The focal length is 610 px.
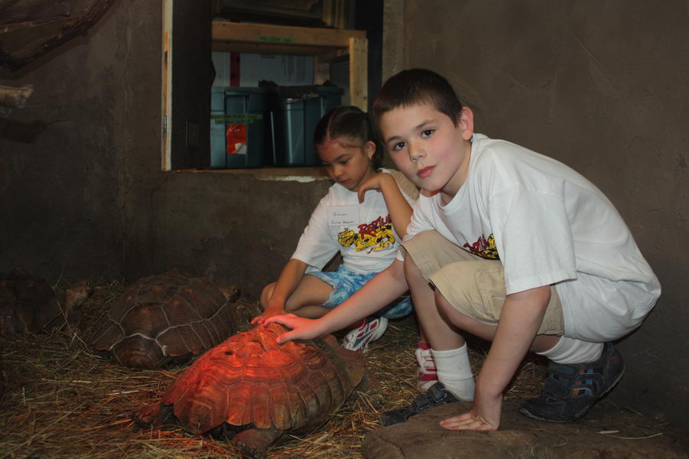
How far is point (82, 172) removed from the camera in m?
5.19

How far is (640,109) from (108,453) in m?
2.77

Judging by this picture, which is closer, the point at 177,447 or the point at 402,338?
the point at 177,447

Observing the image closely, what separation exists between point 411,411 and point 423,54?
244 centimetres

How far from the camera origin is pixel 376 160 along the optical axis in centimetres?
366

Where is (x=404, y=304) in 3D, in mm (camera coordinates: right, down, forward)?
(362, 452, 3723)

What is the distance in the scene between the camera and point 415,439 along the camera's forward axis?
235 centimetres

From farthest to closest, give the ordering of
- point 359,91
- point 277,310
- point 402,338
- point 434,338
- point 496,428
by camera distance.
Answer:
point 359,91, point 402,338, point 277,310, point 434,338, point 496,428

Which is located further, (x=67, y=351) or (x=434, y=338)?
(x=67, y=351)

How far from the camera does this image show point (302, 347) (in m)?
2.87

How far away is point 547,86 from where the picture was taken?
3.25m

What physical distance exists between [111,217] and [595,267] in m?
4.18

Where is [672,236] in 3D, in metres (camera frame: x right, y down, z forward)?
(1.46, 0.03, 2.74)

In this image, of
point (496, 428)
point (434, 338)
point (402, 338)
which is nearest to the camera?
point (496, 428)

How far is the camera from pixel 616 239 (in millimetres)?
2479

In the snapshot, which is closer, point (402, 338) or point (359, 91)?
point (402, 338)

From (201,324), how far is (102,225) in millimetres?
2046

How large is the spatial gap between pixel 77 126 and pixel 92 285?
1.43 meters

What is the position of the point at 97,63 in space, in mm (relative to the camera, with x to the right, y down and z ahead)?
(-2058, -1379, 5113)

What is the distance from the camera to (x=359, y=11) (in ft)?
27.3

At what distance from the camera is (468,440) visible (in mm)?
2301

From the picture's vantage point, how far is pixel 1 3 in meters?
2.65

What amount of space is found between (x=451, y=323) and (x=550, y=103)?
1327 mm
